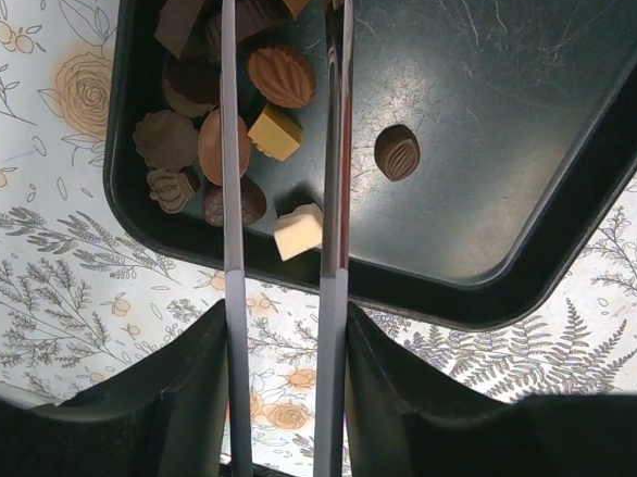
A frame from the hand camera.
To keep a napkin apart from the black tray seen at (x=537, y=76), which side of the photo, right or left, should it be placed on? Left.
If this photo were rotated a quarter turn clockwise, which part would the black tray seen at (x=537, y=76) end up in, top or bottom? Bottom.
